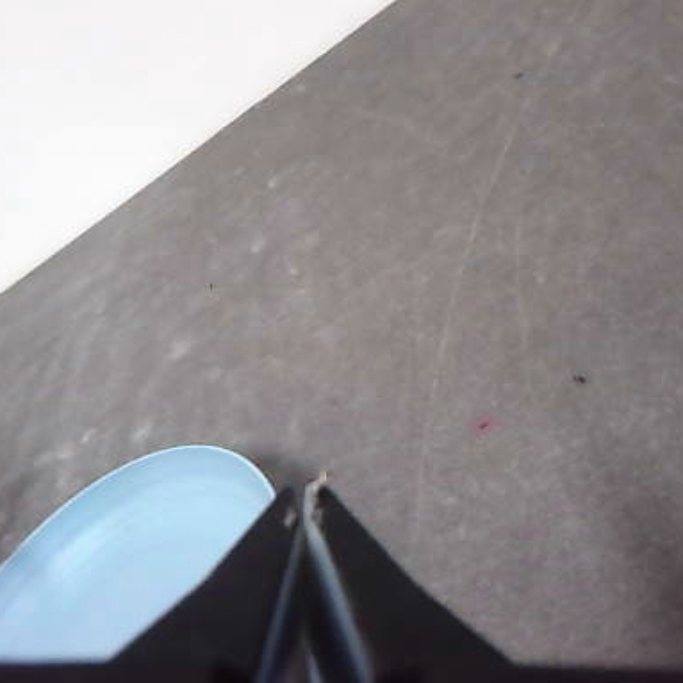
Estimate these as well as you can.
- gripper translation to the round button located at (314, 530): not in frame
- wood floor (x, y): not found
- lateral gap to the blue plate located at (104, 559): left by 9 cm
